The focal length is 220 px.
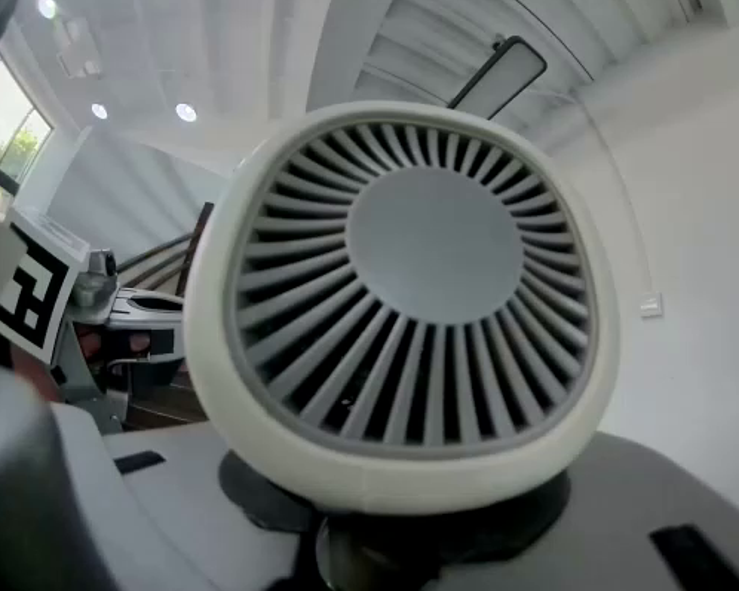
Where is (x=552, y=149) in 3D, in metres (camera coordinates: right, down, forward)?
(0.950, -0.786, 0.828)

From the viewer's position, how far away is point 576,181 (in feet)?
2.34

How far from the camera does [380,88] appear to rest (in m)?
0.98

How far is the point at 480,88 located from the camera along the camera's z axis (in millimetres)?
645

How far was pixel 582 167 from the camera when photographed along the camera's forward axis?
2.226 feet

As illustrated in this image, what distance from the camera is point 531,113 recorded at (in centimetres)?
89.2

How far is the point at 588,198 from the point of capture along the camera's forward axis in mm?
662

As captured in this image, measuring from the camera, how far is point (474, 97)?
692 millimetres

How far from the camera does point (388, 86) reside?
0.97 meters

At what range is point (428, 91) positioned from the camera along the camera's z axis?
0.95 meters
